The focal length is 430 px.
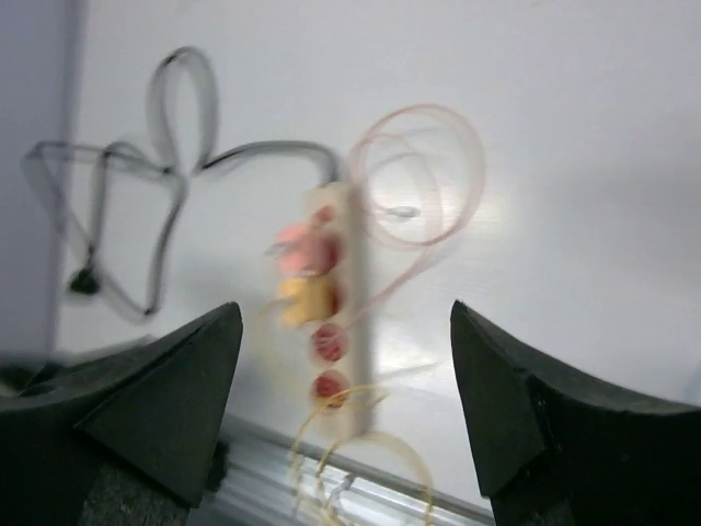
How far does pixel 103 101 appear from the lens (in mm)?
678

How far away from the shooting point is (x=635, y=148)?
0.334 meters

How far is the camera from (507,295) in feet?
1.233

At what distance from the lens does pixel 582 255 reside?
34.9 cm

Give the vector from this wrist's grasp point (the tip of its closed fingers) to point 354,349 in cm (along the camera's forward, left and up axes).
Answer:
(26.6, -0.1, -6.6)

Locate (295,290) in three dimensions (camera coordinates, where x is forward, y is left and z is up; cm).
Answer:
(39.1, 5.8, -2.7)

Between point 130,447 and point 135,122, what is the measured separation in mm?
674

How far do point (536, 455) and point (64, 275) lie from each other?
2.667ft

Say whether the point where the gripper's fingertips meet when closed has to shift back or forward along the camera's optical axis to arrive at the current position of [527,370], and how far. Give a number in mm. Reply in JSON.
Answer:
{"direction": "back", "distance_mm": 63}

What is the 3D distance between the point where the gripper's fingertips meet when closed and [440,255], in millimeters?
270

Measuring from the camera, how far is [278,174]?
0.502m

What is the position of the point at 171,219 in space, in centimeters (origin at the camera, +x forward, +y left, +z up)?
(58.9, 25.8, 5.7)

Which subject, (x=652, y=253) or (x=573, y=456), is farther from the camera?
(x=652, y=253)

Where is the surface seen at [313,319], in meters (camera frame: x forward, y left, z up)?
(0.389, 0.041, -0.053)

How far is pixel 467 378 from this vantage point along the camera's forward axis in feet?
0.406

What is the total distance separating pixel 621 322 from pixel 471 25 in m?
0.293

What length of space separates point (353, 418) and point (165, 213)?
38.6 centimetres

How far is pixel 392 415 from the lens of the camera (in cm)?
42.3

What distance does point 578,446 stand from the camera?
2.38 inches

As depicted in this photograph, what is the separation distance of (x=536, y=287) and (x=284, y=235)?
23.0 centimetres

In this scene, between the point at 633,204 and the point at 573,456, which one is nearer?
the point at 573,456

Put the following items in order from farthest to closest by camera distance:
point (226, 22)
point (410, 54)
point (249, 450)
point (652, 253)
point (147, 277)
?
point (147, 277), point (226, 22), point (249, 450), point (410, 54), point (652, 253)

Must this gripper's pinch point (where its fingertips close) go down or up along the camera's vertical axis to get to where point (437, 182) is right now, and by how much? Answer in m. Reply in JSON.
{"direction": "up", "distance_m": 0.093}

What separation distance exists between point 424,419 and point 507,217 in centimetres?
20.3

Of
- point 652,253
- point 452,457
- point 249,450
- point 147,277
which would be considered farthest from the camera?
point 147,277

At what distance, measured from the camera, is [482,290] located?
15.19 inches

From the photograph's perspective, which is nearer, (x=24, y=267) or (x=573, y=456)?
(x=573, y=456)
